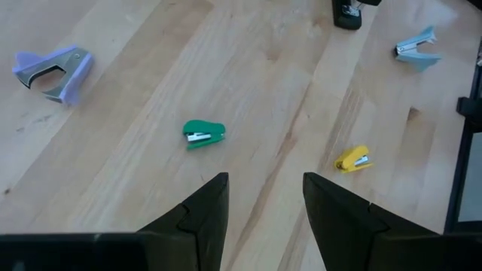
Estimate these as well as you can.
(1) Should a hand pushing the purple staple remover toward the gripper rest on its left side, camera's view?
Solution: Yes.
(2) In the camera's view, which way, left or right, should the purple staple remover be pushed to move it toward the gripper?
Solution: Right.
